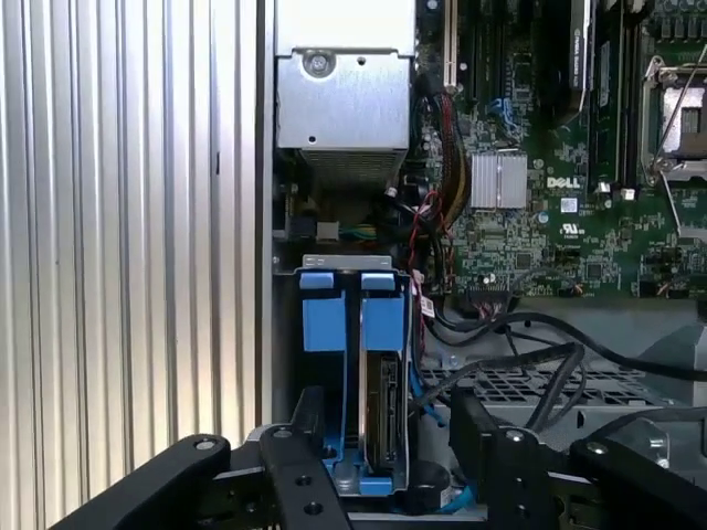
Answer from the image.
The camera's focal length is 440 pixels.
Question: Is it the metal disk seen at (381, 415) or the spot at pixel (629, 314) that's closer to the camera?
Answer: metal disk seen at (381, 415)

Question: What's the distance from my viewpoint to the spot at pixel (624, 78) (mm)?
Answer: 335

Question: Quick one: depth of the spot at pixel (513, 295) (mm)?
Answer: 351

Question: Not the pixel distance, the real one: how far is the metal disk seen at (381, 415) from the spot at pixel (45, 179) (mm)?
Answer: 337

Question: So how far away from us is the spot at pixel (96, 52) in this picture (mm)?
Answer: 356

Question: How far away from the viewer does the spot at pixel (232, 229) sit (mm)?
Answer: 369

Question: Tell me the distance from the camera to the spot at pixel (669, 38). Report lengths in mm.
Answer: 338

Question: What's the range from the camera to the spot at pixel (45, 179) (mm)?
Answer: 359

